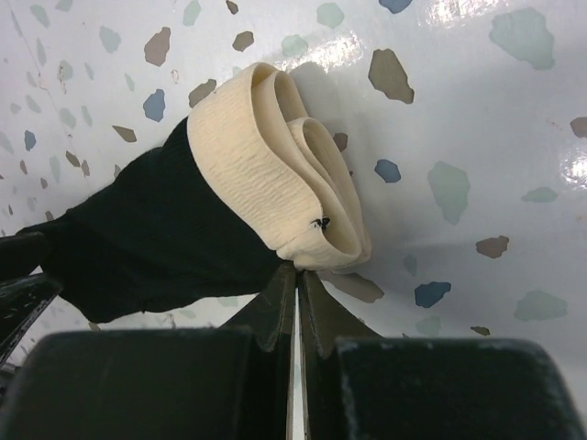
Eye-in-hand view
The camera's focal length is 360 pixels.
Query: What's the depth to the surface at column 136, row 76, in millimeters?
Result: 171 mm
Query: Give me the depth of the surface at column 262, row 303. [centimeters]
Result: 9.8 cm
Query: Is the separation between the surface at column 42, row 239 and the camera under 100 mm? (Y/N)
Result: N
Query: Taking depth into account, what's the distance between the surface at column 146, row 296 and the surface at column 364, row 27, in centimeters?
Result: 17.6 cm
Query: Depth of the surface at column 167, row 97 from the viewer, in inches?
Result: 6.6 in
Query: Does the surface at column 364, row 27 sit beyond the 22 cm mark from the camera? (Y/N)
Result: N
